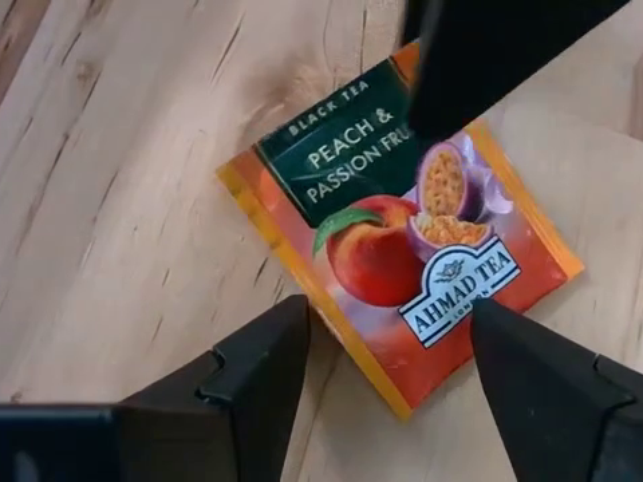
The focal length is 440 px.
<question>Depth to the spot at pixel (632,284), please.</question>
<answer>0.101 m.</answer>
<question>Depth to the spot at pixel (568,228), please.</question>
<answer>0.104 m.</answer>
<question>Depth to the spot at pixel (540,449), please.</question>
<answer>0.072 m.</answer>
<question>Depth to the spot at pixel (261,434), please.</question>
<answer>0.070 m.</answer>
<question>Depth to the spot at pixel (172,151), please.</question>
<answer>0.100 m.</answer>
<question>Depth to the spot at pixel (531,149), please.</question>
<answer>0.105 m.</answer>
